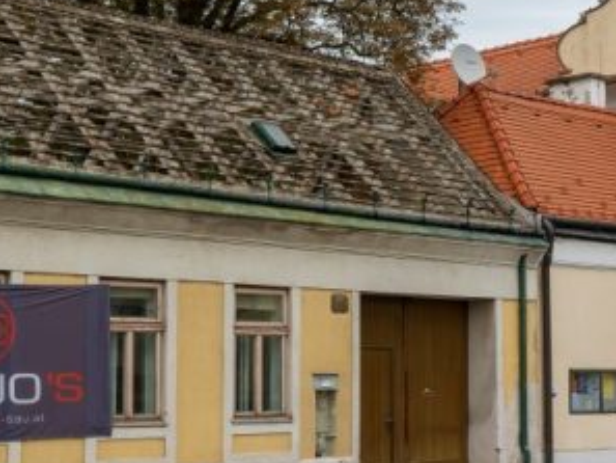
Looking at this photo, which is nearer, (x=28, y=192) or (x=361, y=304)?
(x=28, y=192)

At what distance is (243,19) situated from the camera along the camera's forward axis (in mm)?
26808

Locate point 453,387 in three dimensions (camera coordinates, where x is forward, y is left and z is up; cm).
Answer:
(2044, -204, -219)

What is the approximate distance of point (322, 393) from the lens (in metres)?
18.1

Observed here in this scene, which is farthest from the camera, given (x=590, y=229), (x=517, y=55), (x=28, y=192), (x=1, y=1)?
(x=517, y=55)

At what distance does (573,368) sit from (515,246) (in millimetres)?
2178

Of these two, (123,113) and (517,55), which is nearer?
(123,113)

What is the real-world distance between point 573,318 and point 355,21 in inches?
319

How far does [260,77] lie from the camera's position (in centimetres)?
2043

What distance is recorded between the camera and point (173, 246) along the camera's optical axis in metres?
16.4

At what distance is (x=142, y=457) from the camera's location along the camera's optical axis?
15.9 m

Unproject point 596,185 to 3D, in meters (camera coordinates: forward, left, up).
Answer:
(23.27, -4.59, 0.73)

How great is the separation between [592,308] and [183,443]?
25.9 feet

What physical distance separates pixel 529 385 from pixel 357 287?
3.49 meters

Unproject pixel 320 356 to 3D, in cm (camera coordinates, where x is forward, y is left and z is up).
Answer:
(1808, -15, -156)

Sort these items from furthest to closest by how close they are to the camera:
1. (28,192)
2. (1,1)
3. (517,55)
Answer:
1. (517,55)
2. (1,1)
3. (28,192)

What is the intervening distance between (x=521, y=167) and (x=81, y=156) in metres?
8.60

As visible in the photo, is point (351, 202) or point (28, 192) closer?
point (28, 192)

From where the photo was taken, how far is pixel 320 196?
1817cm

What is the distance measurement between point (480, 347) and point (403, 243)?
2286 mm

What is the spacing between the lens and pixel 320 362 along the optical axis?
59.3ft

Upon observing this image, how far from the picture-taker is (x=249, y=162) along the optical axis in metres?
18.0

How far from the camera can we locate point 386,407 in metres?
19.5
